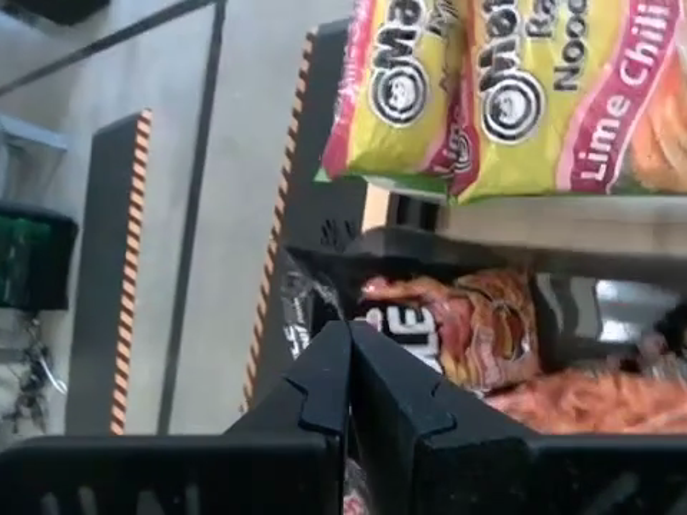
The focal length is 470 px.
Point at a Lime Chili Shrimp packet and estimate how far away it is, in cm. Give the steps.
Position in the image: (404, 49)
Opposite edges: (341, 81), (449, 97)
Size in pixels = √((449 - 341)² + (97 - 81)²) = 109 px
Physical size ≈ 3.9 cm
Distance from the camera = focal length × physical size / size in pixels = 470 × 3.9 / 109 = 16.8 cm
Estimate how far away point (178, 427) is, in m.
1.656
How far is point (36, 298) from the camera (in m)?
2.084
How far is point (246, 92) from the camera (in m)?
1.594
